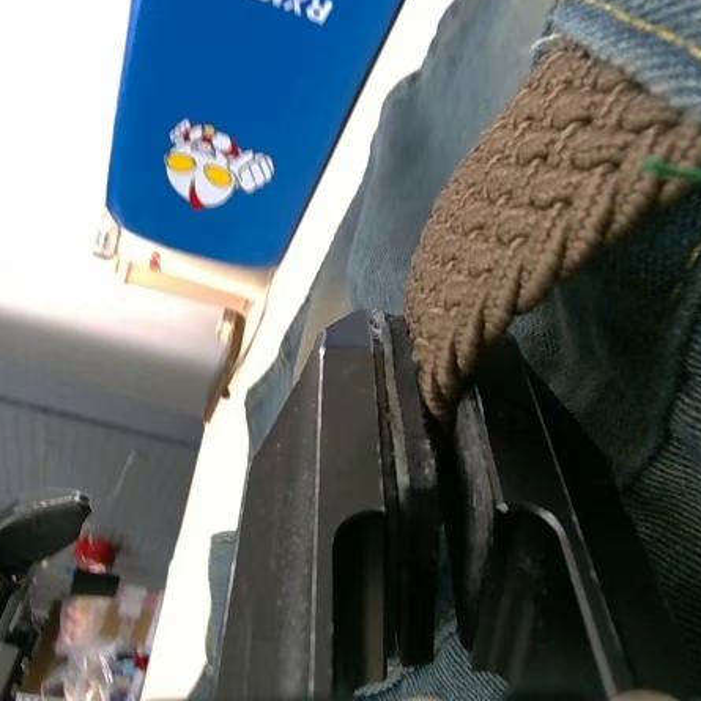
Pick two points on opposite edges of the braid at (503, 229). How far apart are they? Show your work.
True size ≈ 3.8 cm
Edge pixels: (406, 319), (652, 93)
Size in pixels = sqrt((652 - 406)^2 + (319 - 93)^2) = 334 px
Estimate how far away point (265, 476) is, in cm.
6.2
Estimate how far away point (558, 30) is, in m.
0.068
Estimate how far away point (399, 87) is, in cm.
37.7
